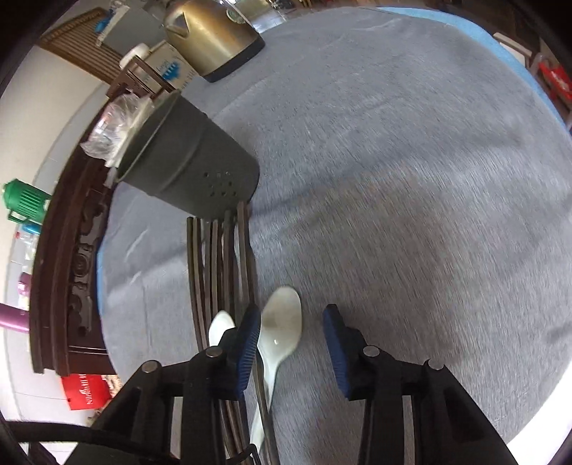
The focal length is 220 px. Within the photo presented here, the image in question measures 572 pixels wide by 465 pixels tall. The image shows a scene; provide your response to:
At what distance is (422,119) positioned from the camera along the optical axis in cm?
12.6

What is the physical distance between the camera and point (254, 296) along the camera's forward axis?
15.7cm

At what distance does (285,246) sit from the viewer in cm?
15.5

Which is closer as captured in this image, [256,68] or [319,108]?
[319,108]

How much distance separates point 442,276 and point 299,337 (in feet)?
0.311

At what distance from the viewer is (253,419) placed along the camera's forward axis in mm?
130

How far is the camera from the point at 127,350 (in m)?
0.242

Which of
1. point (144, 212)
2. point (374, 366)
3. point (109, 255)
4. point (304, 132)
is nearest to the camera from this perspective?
point (374, 366)

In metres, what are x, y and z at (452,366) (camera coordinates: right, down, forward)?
(0.093, 0.065, 0.086)

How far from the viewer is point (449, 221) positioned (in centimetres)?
10.6

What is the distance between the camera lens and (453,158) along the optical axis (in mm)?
110

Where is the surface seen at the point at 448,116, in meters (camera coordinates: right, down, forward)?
(0.126, -0.107, 0.115)

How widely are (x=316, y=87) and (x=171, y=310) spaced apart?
28.2 cm

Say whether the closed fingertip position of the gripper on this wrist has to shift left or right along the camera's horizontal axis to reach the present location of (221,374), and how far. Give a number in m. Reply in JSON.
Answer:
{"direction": "left", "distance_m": 0.025}

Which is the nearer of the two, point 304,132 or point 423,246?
point 423,246

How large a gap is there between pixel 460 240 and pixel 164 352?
0.279m

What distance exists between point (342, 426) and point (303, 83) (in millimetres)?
314

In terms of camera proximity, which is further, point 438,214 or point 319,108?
point 319,108

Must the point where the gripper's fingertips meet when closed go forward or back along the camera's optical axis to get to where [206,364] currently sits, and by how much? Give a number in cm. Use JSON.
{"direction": "back", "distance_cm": 6.1}

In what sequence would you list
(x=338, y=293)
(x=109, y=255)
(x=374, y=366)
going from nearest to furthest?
(x=374, y=366)
(x=338, y=293)
(x=109, y=255)

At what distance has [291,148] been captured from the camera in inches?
6.94

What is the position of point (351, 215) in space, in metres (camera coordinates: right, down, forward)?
(0.041, -0.024, 0.138)

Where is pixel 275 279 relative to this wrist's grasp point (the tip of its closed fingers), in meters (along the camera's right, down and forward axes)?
(-0.011, -0.017, 0.023)

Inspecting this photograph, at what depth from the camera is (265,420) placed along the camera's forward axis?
12.4cm

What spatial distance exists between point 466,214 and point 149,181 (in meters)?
0.204

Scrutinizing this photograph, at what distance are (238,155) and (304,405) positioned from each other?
0.189 metres

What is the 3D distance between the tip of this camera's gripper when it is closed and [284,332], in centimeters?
1.7
